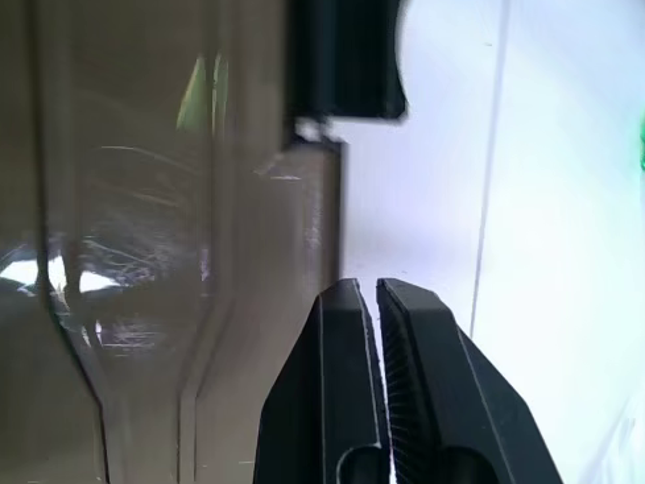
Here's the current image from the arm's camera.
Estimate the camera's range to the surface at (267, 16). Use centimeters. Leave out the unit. 11.7
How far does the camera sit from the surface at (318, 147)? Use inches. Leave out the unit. 5.2
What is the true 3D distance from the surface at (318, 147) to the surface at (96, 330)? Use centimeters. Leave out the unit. 6.7
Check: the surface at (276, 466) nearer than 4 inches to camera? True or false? True.
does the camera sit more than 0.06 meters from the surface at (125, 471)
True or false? True.
